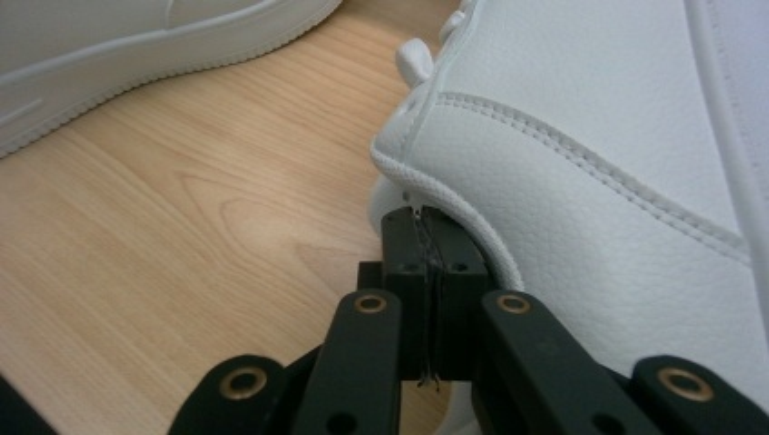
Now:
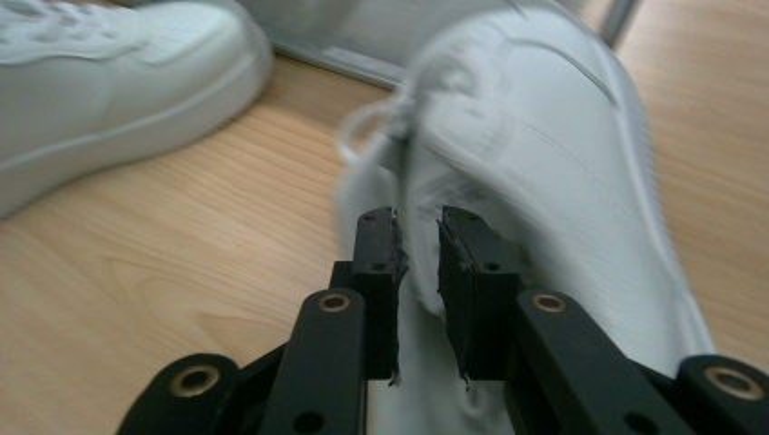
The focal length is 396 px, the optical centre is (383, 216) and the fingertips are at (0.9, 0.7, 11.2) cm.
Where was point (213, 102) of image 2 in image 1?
[298, 3]
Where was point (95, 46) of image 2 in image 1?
out of view
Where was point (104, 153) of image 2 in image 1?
[174, 55]
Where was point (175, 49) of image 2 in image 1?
out of view
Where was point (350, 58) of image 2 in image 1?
out of view
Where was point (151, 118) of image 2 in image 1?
[230, 16]
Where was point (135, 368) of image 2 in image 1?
[224, 298]
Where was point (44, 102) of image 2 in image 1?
out of view
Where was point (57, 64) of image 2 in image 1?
out of view
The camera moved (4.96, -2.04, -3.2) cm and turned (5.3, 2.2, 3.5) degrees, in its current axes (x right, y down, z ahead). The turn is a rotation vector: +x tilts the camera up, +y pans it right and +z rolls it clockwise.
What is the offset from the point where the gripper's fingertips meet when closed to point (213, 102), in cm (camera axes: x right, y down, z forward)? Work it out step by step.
Same point in image 1: (298, 3)
Lens distortion: small
Without the rotation = (298, 3) rotated by (-5.3, -2.2, -3.5) degrees = (275, 52)
Disparity in x = 275 - 213 = 62 px
Pixels from centre = 275 - 383 = -108 px
Depth = (focal length * move right - pixels from centre * move ahead) / disparity = (396 * 4.96 - (-108) * (-3.2)) / 62 = (1964.16 - 345.6) / 62 = 1618.56 / 62 = 26.1 cm
Right of the camera ≈ -11.3 cm
Down from the camera ≈ -7.6 cm
From the fingertips = (right, down, depth) - fingertips = (-11.3, -7.6, 26.1) - (0.9, 0.7, 11.2) = (-12.2, -8.3, 14.9) cm
If I closed now, would that point be between the fingertips? no
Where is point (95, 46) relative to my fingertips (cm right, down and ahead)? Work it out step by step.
Same point in image 1: out of view, so can't triangulate
Depth by eye ≈ 21.7 cm
Right of the camera ≈ -16.0 cm
Down from the camera ≈ -9.5 cm
From the fingertips = (right, down, depth) - fingertips = (-16.0, -9.5, 21.7) - (0.9, 0.7, 11.2) = (-16.9, -10.2, 10.5) cm
If I closed now, would that point be between the fingertips? no
